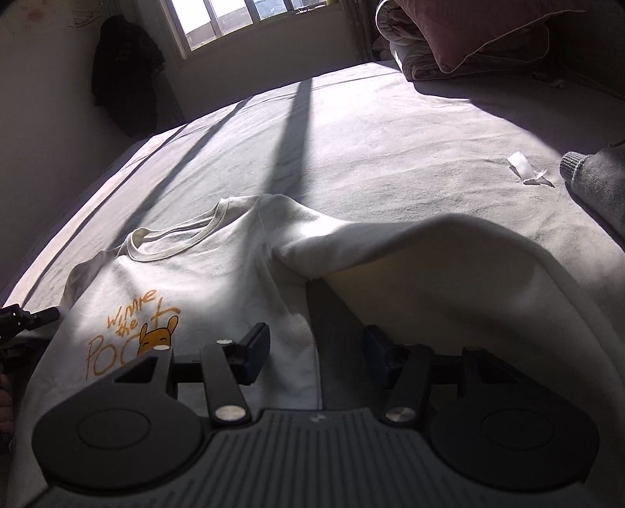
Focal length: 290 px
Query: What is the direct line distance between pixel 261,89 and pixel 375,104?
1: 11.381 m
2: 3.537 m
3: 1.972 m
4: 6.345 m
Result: 3
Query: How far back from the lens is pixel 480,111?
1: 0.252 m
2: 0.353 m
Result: 2
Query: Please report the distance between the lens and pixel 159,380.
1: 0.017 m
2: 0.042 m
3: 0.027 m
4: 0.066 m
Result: 4
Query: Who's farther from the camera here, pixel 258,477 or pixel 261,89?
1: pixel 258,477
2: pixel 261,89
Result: 2
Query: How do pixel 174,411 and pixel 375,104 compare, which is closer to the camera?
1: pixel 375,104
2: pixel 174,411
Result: 2
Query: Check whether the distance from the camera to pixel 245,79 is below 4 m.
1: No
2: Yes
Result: 2
